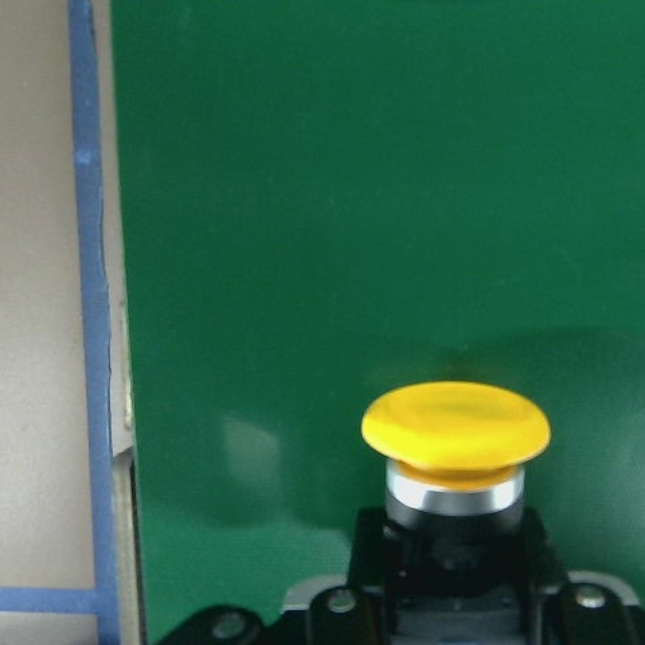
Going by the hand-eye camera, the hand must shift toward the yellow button up.
